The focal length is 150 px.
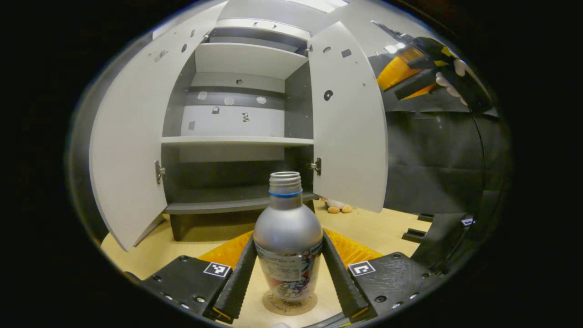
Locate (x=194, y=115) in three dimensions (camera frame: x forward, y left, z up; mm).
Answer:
(480, 405, 239)

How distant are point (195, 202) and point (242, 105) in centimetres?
49.3

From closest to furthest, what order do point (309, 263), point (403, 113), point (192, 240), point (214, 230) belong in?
1. point (309, 263)
2. point (192, 240)
3. point (214, 230)
4. point (403, 113)

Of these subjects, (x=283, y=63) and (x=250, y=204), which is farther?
(x=283, y=63)

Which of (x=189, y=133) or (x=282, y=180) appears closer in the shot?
(x=282, y=180)

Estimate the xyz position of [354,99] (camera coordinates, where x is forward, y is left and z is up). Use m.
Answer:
(0.298, -0.155, 0.183)

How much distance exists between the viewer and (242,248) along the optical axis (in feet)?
0.335

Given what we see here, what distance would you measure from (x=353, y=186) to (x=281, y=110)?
0.536 m

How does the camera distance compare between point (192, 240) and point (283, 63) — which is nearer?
point (192, 240)

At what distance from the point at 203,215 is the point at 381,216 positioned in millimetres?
727

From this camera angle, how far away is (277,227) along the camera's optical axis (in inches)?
3.87

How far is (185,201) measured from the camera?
1.093 feet

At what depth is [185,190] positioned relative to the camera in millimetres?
438

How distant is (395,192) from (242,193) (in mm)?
957

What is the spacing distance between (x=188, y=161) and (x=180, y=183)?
0.106 meters

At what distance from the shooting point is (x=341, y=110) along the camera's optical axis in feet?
1.116

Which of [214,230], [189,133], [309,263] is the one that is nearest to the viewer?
[309,263]

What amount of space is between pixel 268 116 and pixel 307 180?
385 millimetres

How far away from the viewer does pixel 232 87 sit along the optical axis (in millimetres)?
545

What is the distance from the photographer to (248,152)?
583 mm

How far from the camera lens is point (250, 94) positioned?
58.8cm

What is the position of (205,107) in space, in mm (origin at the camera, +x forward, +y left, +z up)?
(499, 363, 281)

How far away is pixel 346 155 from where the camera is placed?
1.112 ft
